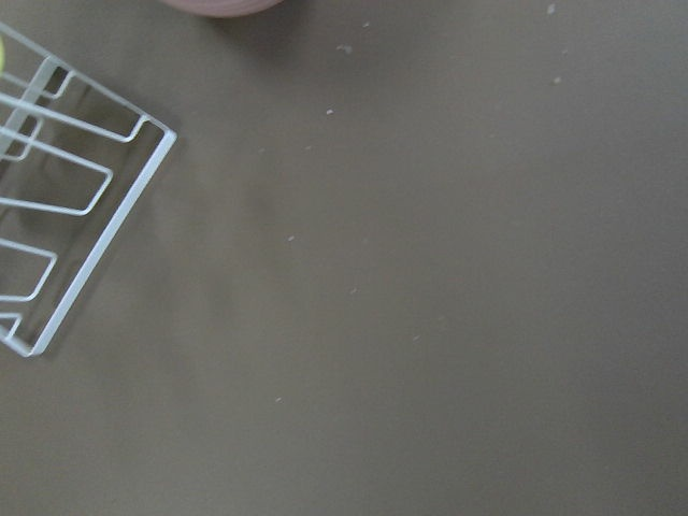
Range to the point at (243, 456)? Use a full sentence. The distance between the camera and the point at (243, 456) comes out to 39.8cm.
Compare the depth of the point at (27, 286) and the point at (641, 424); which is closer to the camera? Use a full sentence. The point at (27, 286) and the point at (641, 424) differ in depth, and the closer of them is the point at (641, 424).
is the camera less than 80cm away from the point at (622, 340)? yes
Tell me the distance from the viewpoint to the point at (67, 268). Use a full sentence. The point at (67, 268) has a depth from the camera of 42.3cm.
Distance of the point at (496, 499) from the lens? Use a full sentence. Along the camera's viewing axis, the point at (496, 499) is 37.5cm out.
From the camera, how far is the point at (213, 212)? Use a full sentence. In camera coordinates, the point at (213, 212) has a depth of 41.2cm.
